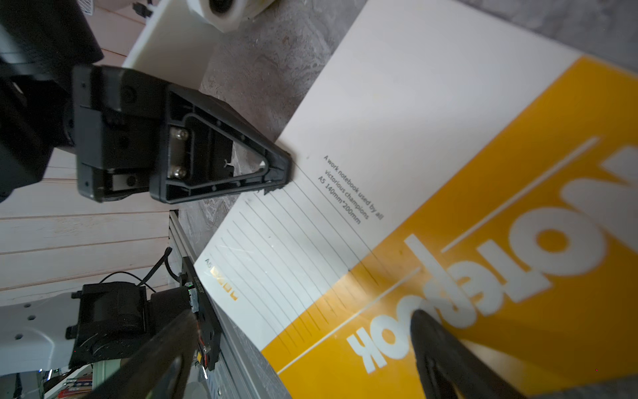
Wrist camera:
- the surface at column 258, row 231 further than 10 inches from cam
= no
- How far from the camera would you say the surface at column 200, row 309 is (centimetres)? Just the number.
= 31.8
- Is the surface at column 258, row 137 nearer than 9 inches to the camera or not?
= yes
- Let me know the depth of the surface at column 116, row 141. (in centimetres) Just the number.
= 11.7
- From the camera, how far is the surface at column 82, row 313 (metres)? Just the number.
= 0.251
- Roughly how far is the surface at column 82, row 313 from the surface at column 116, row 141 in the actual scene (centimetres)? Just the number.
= 25.3
